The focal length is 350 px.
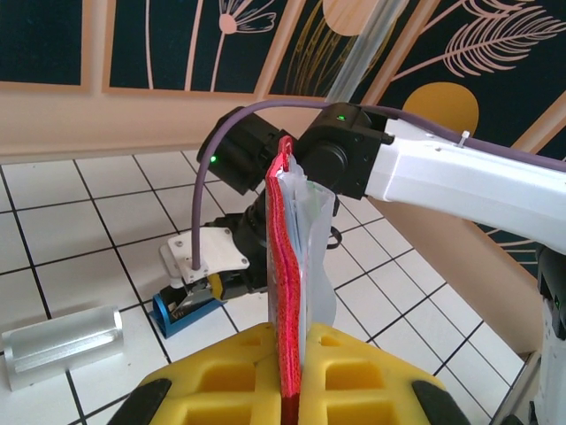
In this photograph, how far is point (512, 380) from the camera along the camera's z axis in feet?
2.059

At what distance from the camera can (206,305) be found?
47.0cm

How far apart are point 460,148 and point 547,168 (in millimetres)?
67

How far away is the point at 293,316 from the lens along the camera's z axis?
2.53 inches

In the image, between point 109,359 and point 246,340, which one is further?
point 109,359

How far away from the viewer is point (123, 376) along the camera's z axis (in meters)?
0.392

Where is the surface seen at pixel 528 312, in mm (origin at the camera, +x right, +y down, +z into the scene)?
(510, 201, 715)

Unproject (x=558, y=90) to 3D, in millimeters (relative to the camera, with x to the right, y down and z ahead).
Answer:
(495, -221, 619)

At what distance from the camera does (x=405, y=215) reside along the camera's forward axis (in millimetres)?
880

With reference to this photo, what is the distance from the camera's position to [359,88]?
0.912 meters

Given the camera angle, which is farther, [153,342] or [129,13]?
[129,13]

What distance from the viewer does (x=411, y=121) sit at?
30.6cm

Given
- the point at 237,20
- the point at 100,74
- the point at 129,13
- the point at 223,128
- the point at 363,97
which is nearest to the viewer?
the point at 223,128

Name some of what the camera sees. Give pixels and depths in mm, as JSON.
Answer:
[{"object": "card holder", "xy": [285, 239], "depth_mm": 72}]

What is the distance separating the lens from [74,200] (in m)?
0.533

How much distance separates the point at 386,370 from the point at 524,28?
80.3 centimetres

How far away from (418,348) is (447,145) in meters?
0.439

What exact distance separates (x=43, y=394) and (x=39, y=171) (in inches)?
13.55
